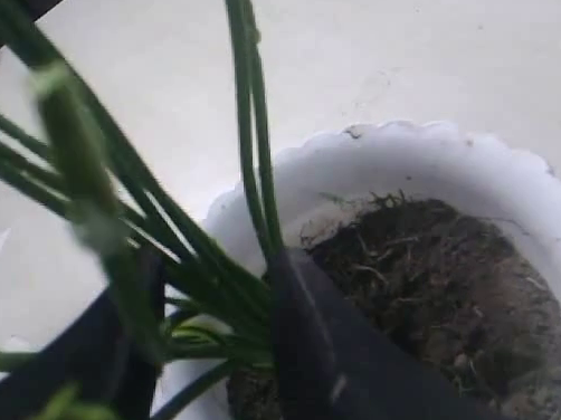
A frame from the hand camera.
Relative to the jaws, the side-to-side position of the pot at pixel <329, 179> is 3 cm to the right.
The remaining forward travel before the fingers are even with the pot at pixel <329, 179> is 5 cm.
